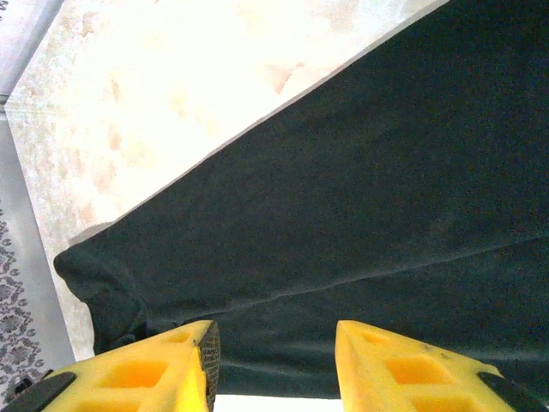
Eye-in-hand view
> Quick one: how much further out is the spot at pixel x=234, y=367 than the spot at pixel x=364, y=135 (inches)?
4.6 inches
> Which is further into the scene, the spot at pixel x=507, y=20 or the spot at pixel x=185, y=220?
The spot at pixel x=185, y=220
> i need the depth for the spot at pixel x=488, y=66
I need it in inches.
7.1 inches
> Please tell me the depth of the spot at pixel x=34, y=43 as seen from the camera. I need it in inches.
20.3 inches
> Tell me if the spot at pixel x=461, y=45 is nearer to the camera than 4 inches. Return a boolean.
False
> Judging from the image, how far is the spot at pixel x=234, y=367 from the spot at pixel x=461, y=45 (inches)?
13.0 inches
